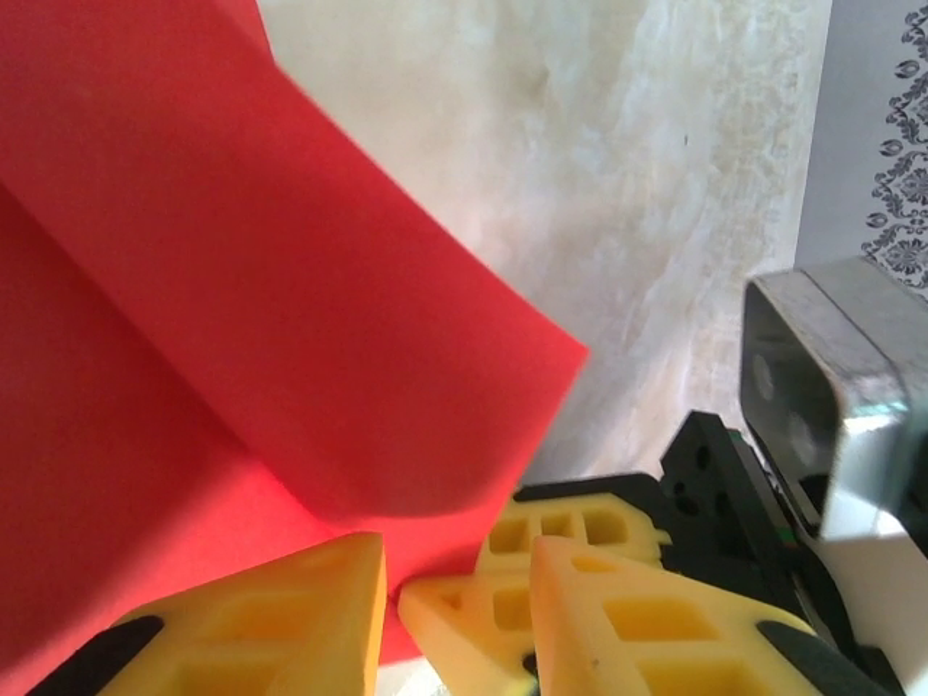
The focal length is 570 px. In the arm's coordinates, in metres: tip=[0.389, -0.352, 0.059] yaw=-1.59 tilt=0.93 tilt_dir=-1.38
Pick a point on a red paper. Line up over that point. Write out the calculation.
Red paper: pixel (152, 213)
Where the gripper would land: (307, 486)
Offset right in the picture ≈ -0.025 m
Offset up in the picture ≈ 0.056 m
Picture right, in the arm's axes = (cos(yaw), sin(yaw)) = (cos(-1.59), sin(-1.59)) = (-0.019, -1.000)
Picture up, in the arm's axes = (-sin(yaw), cos(yaw)) = (1.000, -0.019)
Move = offset right · picture right + offset up · picture up = -0.025 · (-0.019, -1.000) + 0.056 · (1.000, -0.019) = (0.056, 0.024) m
Target = tip + move = (0.389, -0.352) + (0.056, 0.024) = (0.445, -0.328) m
Distance to move = √(0.056² + 0.024²) = 0.061 m
Lined up before the move (within 0.02 m)? 0.061 ≥ 0.02, so no
